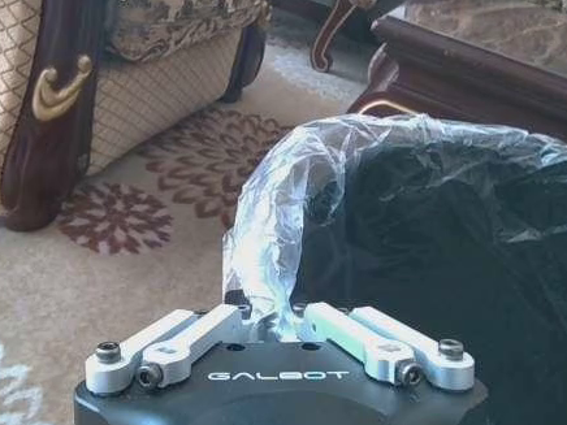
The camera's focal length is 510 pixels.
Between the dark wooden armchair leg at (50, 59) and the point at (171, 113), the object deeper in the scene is the point at (171, 113).
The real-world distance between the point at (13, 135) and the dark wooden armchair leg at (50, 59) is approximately 12.5 cm.
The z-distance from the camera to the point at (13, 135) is 70.0 cm.
